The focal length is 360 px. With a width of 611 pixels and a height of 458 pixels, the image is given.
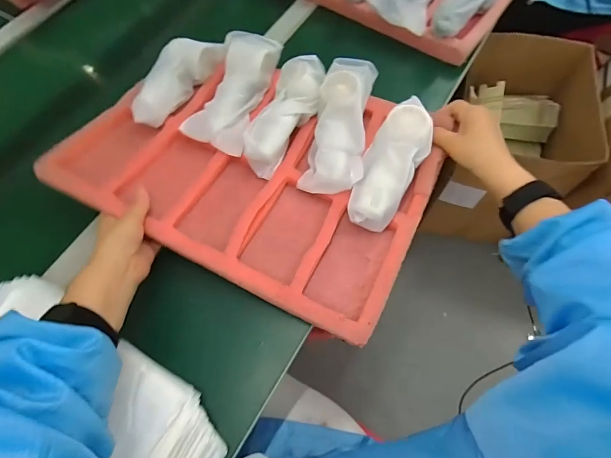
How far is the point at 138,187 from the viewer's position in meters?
0.47

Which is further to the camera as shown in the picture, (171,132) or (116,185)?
(171,132)

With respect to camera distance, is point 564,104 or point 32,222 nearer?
point 32,222

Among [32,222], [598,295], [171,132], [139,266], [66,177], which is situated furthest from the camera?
[32,222]

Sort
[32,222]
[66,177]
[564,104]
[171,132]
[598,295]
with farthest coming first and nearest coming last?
[564,104]
[32,222]
[171,132]
[66,177]
[598,295]

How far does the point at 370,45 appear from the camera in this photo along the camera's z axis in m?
0.65

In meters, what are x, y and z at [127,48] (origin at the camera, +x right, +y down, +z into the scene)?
(-0.381, -0.386, 0.763)

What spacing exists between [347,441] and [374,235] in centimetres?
31.2

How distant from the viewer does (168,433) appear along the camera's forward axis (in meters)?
0.36

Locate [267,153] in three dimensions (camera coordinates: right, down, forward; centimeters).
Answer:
(-5.0, -9.9, 46.9)

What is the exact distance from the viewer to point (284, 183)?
487 mm

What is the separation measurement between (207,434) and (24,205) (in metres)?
0.54

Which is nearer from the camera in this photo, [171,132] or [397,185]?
[397,185]

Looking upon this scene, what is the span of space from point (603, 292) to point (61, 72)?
0.89m

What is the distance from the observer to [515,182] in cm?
40.5

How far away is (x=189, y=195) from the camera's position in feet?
1.56

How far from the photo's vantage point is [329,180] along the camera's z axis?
0.46 m

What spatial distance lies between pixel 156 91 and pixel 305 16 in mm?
322

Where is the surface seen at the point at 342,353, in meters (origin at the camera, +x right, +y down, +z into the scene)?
(0.118, 0.397, 1.135)

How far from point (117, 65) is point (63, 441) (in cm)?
73.2

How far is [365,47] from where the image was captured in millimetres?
651

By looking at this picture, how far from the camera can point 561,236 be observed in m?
0.35

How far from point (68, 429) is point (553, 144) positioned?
114.9 centimetres
